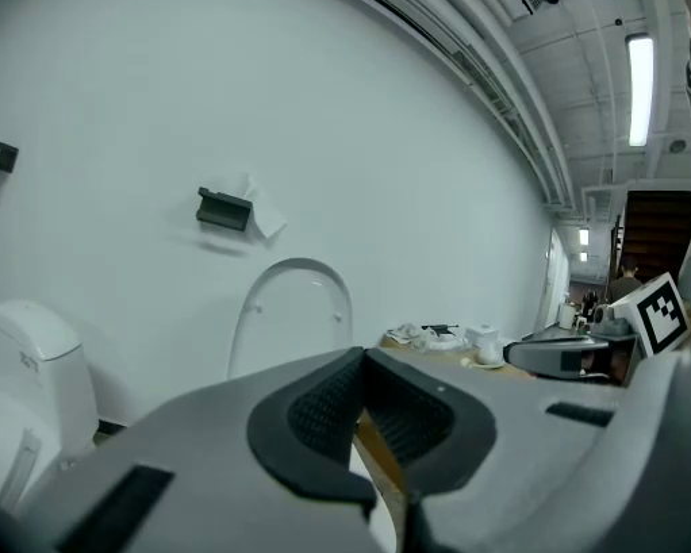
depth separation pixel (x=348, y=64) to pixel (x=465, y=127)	18.1 inches.
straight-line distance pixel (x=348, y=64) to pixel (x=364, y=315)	50.2 inches.
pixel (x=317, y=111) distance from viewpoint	27.7 inches.
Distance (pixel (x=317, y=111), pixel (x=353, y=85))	10.9 inches.
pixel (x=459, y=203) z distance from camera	47.3 inches.
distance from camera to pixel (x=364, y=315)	38.5 inches.
